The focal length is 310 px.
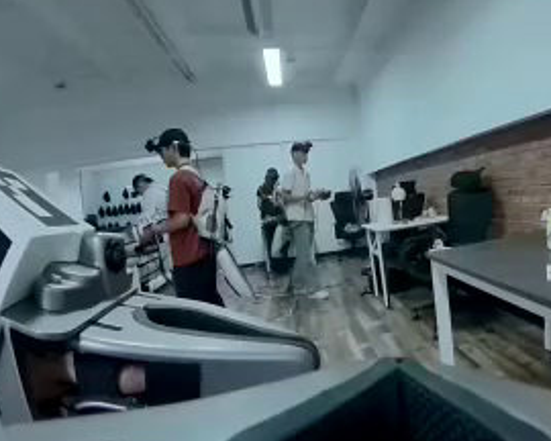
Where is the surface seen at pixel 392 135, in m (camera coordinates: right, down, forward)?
(1.435, -1.099, 3.650)

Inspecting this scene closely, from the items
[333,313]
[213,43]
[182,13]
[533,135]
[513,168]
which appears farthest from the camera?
[213,43]

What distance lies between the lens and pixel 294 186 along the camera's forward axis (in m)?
3.553

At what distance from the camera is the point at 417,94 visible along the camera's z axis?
2.747 metres

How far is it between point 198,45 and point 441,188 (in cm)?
381.9

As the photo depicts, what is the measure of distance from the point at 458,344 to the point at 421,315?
0.583 metres

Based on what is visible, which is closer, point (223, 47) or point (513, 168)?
point (513, 168)

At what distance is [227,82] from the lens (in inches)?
211.48

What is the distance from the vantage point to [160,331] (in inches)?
5.37

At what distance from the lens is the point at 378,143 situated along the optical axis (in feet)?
14.094

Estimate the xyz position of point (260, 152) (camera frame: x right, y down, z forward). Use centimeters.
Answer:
(-28.8, -115.8, 541.7)

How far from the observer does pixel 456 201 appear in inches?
84.61

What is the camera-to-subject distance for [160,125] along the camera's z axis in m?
5.534

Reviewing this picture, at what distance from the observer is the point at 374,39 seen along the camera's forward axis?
3559 millimetres

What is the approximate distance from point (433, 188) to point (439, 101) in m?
0.983

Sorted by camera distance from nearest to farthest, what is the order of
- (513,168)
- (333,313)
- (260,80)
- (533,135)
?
(533,135), (513,168), (333,313), (260,80)

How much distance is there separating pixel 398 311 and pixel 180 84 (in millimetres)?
5136

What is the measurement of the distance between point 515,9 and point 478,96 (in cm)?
67.1

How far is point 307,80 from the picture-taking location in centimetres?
515.0

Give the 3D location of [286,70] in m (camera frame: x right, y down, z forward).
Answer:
(0.066, -2.334, 4.688)

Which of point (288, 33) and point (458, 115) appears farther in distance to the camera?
point (288, 33)

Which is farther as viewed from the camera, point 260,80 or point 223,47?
point 260,80

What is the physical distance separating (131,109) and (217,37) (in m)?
2.329
